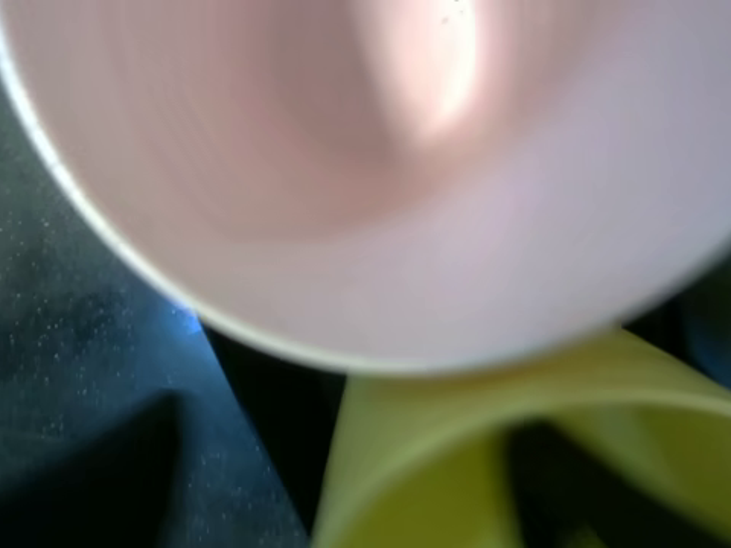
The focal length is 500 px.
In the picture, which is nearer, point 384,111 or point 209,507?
point 384,111

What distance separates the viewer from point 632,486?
0.07m

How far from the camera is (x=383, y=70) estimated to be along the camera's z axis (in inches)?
4.56

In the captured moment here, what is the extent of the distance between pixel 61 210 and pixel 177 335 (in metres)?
0.05

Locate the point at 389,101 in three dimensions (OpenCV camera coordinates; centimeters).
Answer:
(0.5, -4.1, 11.7)

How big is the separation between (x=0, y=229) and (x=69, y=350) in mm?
41

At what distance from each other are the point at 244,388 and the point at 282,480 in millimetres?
36

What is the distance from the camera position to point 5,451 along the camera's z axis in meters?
0.15

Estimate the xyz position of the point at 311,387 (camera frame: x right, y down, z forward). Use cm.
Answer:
(-1.7, 3.5, 15.2)

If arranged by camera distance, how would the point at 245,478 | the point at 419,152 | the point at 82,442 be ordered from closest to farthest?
the point at 82,442 → the point at 419,152 → the point at 245,478

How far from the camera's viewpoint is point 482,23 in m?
0.12

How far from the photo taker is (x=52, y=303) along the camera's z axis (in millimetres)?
137

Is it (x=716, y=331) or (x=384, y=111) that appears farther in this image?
(x=716, y=331)

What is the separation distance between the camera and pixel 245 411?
6.14 inches

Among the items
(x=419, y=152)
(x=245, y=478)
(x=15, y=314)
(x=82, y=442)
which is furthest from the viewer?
(x=245, y=478)

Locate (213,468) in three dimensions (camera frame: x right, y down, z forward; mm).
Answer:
(-51, 65, 161)

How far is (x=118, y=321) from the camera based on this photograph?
5.60 inches

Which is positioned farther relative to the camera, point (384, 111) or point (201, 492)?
point (201, 492)

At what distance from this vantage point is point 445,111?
119 mm

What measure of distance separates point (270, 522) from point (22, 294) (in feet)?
0.36

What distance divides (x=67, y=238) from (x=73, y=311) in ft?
0.07

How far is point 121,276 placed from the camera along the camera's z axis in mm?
137

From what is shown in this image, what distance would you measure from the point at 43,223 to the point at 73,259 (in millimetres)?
13
